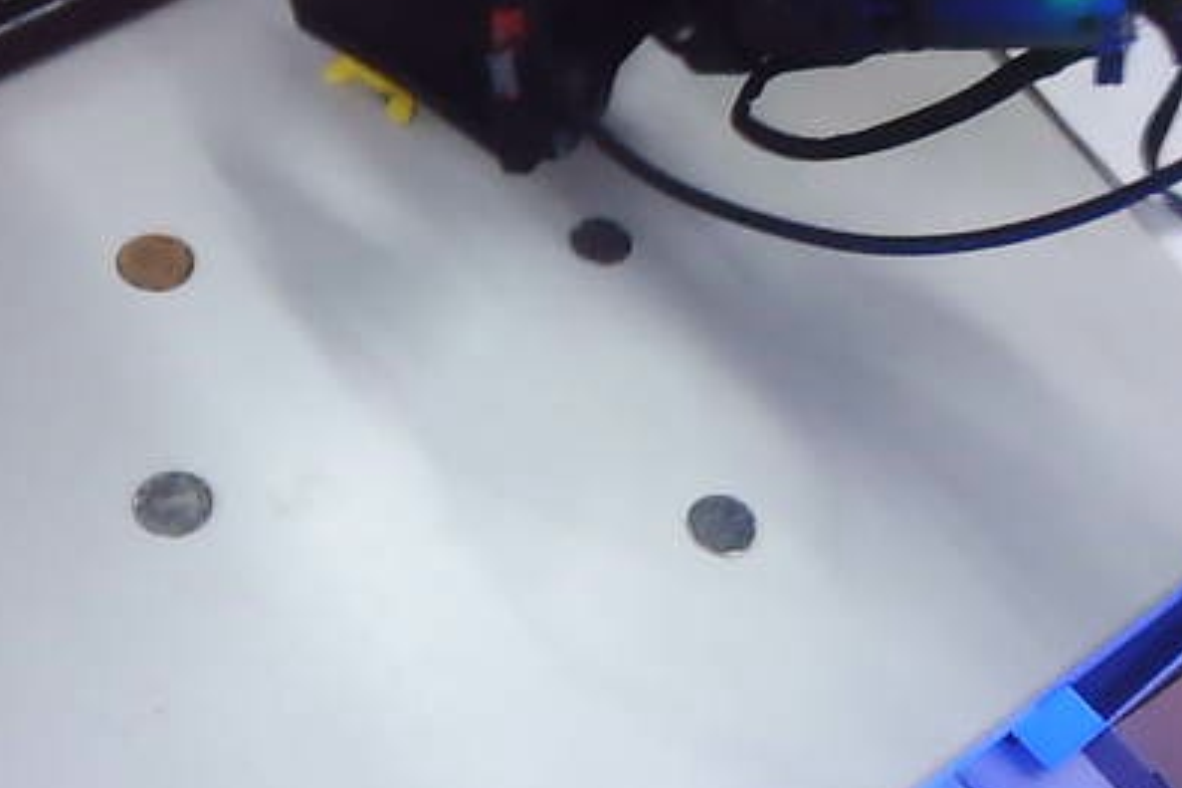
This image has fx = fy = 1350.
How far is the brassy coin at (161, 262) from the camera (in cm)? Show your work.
Real size: about 2.1 cm
Endpoints: (114, 262), (195, 262)
Apparent size = 195 - 114 = 81 px
Depth = focal length * real size / apparent size = 1350 * 2.1 / 81 = 35.0 cm
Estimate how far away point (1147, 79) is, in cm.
48.5
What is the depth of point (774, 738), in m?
0.325
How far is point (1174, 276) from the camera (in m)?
0.434
